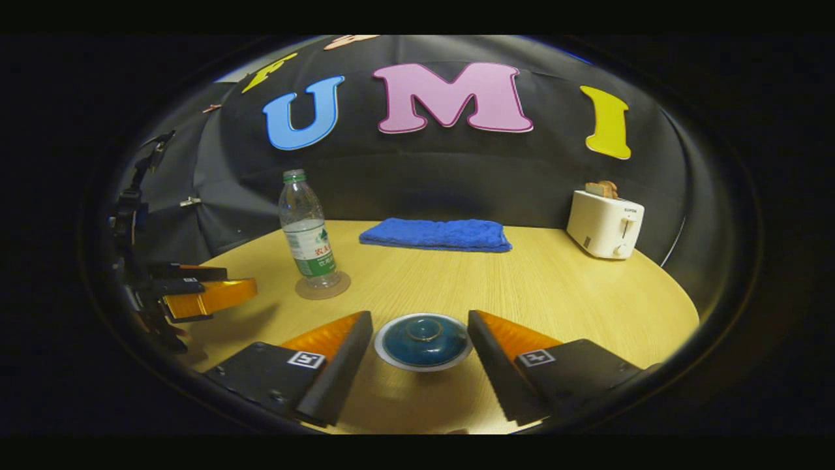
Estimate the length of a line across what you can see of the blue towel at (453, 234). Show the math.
Actual span: about 32.0 cm
Endpoints: (363, 232), (504, 236)
Span in the image = sqrt((504 - 363)^2 + (236 - 232)^2) = 141 px
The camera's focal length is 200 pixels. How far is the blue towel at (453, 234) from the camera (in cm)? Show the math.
Distance from the camera = focal length * actual span / span in the image = 200 * 32.0 / 141 = 45.4 cm
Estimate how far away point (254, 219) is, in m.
0.550
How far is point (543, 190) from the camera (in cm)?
40.3
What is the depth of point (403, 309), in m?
0.237
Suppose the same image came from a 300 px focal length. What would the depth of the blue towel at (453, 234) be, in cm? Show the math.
Distance from the camera = focal length * actual span / span in the image = 300 * 32.0 / 141 = 68.1 cm
